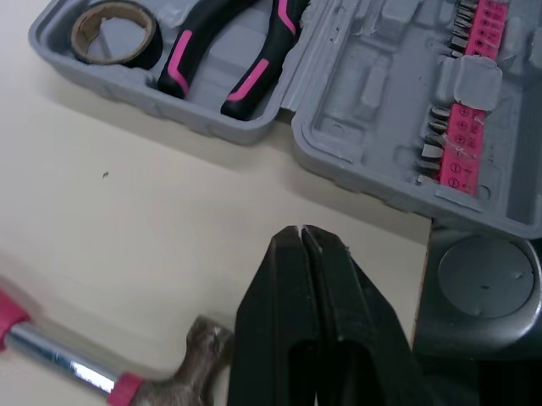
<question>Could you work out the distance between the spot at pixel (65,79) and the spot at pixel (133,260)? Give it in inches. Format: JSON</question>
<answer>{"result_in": 3.8}</answer>
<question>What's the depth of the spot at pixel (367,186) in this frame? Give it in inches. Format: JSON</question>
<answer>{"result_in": 5.6}</answer>
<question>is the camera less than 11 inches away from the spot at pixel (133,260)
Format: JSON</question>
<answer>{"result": true}</answer>
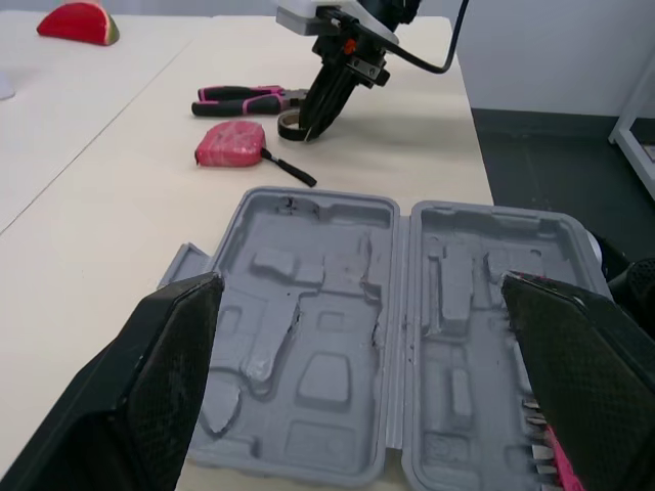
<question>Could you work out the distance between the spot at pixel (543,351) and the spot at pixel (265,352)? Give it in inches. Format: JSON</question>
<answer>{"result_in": 6.6}</answer>
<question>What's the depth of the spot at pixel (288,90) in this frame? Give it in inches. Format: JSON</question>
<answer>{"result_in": 17.6}</answer>
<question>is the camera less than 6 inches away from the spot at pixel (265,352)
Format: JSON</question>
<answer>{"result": false}</answer>
